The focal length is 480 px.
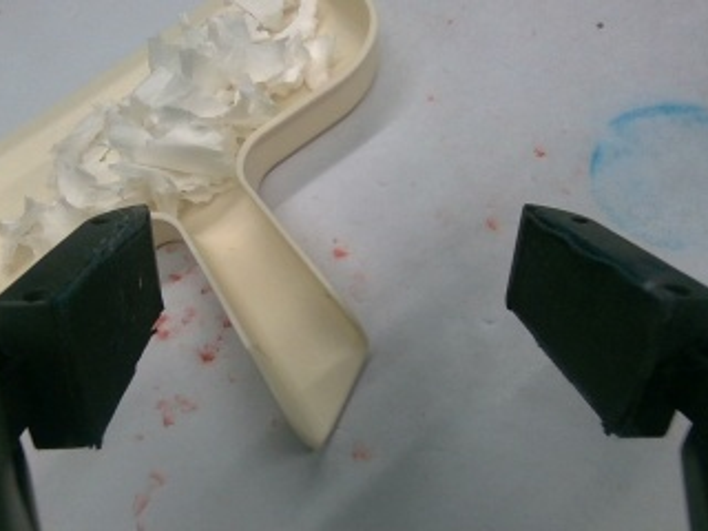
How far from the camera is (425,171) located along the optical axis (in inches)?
6.21

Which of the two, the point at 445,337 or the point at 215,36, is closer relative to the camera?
the point at 445,337

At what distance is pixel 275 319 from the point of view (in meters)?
0.144

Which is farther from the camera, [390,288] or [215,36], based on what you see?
[215,36]

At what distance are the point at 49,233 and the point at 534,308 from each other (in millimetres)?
156

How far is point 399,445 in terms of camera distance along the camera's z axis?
12.4cm

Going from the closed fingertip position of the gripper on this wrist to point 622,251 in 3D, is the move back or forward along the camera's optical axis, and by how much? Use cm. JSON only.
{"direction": "back", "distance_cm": 2.4}

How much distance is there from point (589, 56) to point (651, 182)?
51 millimetres

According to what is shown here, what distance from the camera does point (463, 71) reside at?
17.3 centimetres

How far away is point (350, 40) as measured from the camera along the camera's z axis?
0.185m

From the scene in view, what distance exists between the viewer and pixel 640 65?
6.37 inches

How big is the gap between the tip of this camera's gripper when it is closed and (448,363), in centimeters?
4.9

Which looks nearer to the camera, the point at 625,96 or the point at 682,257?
the point at 682,257

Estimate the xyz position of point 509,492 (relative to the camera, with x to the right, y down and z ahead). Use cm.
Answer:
(3.7, 5.4, 11.7)

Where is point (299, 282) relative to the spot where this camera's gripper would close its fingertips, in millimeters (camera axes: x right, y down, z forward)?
(-12, 10, 40)

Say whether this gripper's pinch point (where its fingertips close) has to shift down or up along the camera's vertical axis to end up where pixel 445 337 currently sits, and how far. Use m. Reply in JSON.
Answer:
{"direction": "down", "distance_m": 0.024}

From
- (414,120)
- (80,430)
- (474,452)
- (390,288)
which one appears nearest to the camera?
(80,430)

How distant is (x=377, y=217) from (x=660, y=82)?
0.097 meters

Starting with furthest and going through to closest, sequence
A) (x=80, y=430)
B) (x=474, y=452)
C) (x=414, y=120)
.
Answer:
1. (x=414, y=120)
2. (x=474, y=452)
3. (x=80, y=430)

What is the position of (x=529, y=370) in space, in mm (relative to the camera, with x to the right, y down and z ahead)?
(45, 27, 128)

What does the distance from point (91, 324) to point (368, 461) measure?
79 millimetres

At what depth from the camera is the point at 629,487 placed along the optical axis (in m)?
0.114

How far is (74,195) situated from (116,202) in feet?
0.044

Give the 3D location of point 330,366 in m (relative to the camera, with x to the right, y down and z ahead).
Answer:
(-0.007, 0.028, 0.135)

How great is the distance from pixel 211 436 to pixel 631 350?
0.344 feet

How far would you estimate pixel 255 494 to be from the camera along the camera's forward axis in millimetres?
124

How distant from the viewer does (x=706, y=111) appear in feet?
0.496
